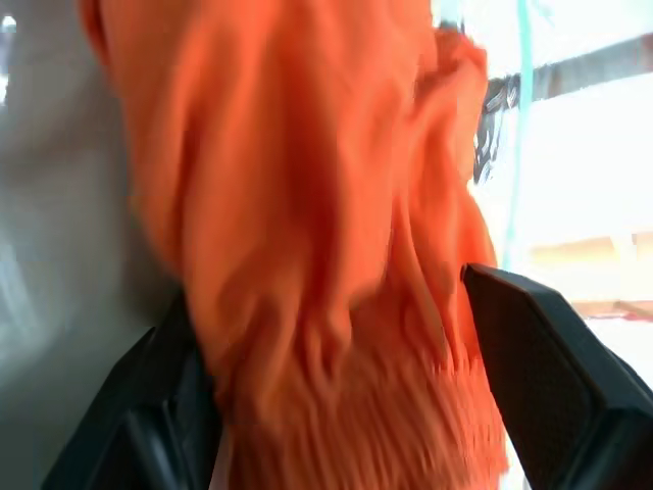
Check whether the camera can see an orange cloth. yes
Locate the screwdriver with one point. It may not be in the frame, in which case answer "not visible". not visible
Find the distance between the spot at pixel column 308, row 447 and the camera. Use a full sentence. The spot at pixel column 308, row 447 has a depth from the camera of 7.3cm.
